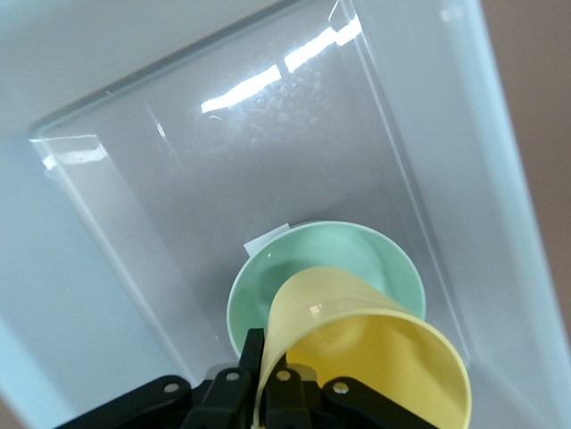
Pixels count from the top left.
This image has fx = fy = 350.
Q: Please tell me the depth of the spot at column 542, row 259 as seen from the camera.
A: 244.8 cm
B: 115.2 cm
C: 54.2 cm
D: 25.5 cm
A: D
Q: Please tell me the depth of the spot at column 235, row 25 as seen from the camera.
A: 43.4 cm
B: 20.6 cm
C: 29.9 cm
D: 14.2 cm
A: B
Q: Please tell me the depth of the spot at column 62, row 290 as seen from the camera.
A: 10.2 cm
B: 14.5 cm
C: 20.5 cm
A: C
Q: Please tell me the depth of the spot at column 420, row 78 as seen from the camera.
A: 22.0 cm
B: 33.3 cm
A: A
